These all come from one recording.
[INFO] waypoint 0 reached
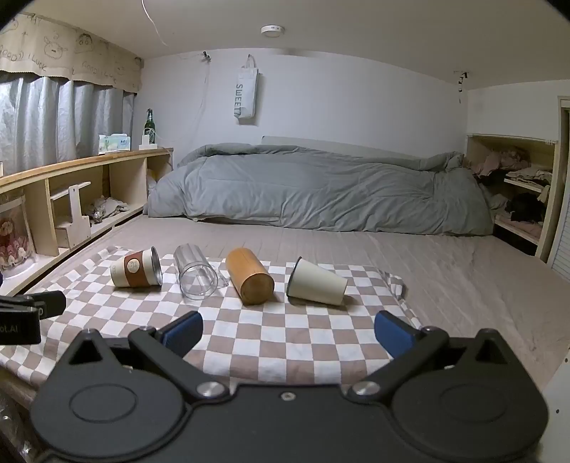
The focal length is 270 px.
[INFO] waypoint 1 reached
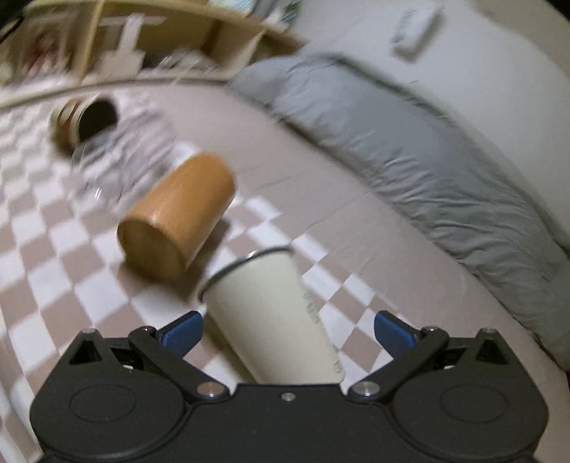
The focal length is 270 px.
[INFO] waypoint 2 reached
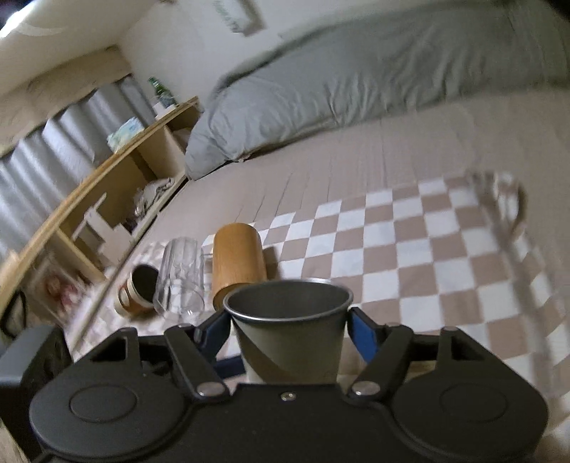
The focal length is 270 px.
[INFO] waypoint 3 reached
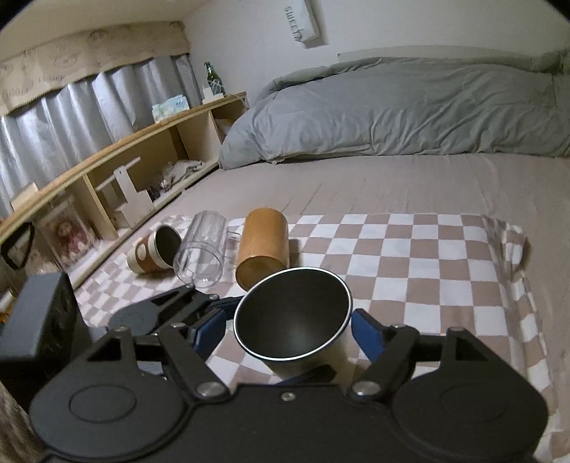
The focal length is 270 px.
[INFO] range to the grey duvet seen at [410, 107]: 782 mm
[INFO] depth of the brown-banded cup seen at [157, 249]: 414 mm
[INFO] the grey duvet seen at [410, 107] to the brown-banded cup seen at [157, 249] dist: 902 mm
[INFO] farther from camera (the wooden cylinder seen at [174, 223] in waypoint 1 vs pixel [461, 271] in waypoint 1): pixel [461, 271] in waypoint 1
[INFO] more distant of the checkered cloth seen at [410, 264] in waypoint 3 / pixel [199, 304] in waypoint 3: the checkered cloth seen at [410, 264] in waypoint 3
